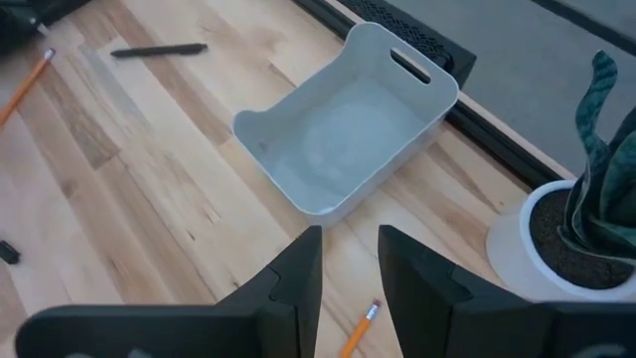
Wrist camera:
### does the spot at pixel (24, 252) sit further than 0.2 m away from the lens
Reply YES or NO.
YES

